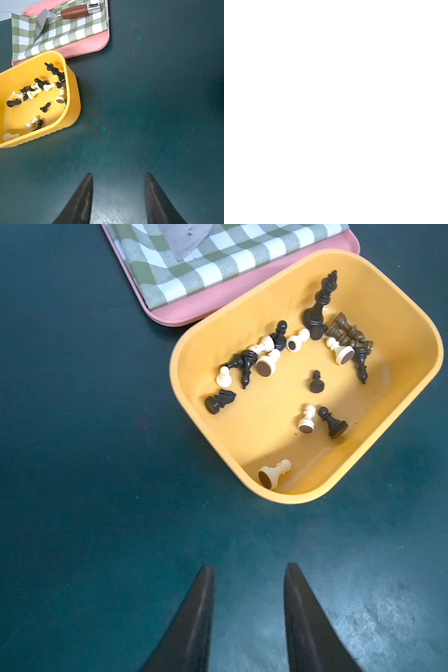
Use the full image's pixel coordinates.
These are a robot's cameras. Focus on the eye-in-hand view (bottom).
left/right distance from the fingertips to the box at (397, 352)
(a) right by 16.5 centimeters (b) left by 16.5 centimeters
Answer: a
